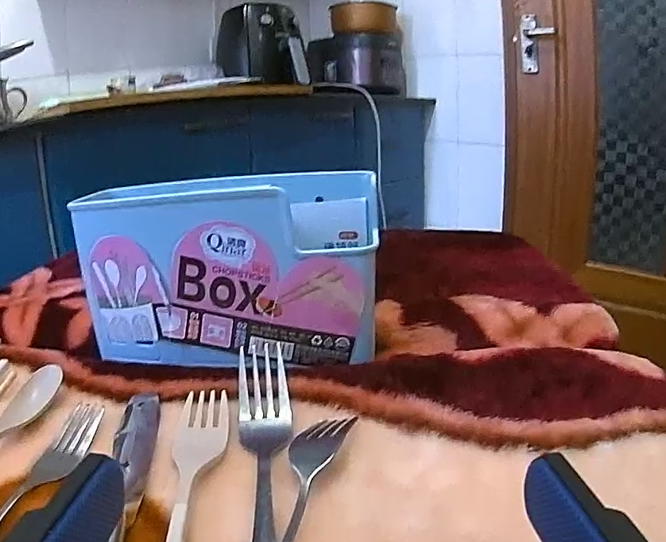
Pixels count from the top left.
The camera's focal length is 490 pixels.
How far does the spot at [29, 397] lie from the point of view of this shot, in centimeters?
About 23.1 centimeters

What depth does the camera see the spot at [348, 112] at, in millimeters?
About 1277 millimeters

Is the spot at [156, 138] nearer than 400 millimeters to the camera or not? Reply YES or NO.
NO

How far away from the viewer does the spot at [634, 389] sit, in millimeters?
About 234 millimeters

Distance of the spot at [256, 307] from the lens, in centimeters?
About 27.7 centimeters

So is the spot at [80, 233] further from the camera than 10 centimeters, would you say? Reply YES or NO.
YES

